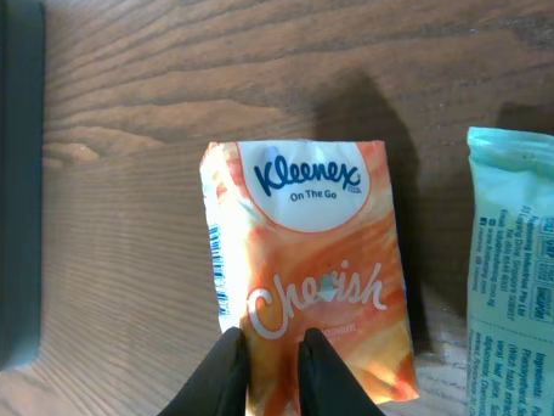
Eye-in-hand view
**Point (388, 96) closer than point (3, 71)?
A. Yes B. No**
A. Yes

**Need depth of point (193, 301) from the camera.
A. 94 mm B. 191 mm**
B. 191 mm

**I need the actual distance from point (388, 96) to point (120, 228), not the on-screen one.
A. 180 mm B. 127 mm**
A. 180 mm

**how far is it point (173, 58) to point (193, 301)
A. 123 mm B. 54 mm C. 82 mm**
A. 123 mm

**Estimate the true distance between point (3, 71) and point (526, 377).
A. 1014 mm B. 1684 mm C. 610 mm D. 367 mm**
D. 367 mm

